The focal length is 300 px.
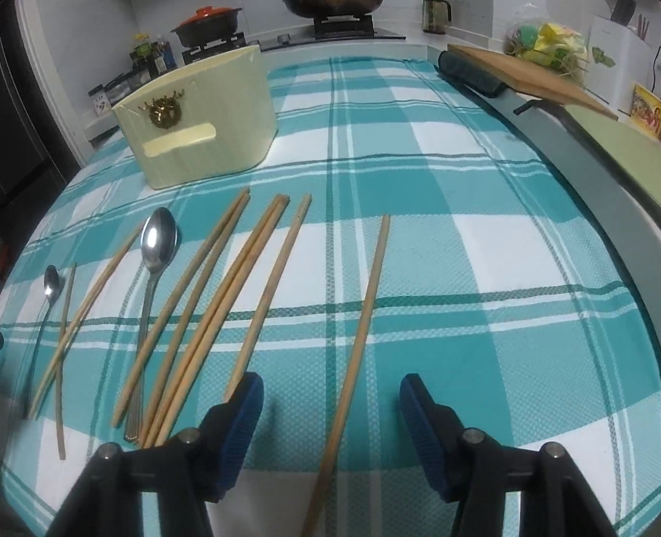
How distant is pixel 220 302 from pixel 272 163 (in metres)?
0.175

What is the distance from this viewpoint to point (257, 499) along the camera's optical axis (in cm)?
11.0

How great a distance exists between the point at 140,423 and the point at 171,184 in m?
0.270

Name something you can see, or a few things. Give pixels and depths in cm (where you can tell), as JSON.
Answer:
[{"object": "green mat", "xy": [646, 178]}, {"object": "wooden board", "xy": [526, 74]}, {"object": "lone chopstick", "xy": [361, 335], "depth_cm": 16.5}]

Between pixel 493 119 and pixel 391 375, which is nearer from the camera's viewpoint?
pixel 391 375

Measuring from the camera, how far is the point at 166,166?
285mm

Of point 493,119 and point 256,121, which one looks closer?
point 256,121

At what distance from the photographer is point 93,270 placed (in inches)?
9.40

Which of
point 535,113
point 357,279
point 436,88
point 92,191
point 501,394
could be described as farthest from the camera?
point 436,88

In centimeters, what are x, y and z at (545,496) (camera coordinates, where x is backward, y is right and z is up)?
(-3.9, 5.2, -5.2)

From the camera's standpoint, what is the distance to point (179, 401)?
0.146m

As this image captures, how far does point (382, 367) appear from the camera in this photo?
0.151m

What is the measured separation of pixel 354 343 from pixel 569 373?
140mm

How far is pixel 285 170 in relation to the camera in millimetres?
285

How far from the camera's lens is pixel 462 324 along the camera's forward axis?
161 mm

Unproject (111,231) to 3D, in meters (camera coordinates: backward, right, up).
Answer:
(-0.276, -0.258, 0.051)

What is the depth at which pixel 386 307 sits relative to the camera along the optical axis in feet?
0.573

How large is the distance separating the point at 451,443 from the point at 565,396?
0.398 feet
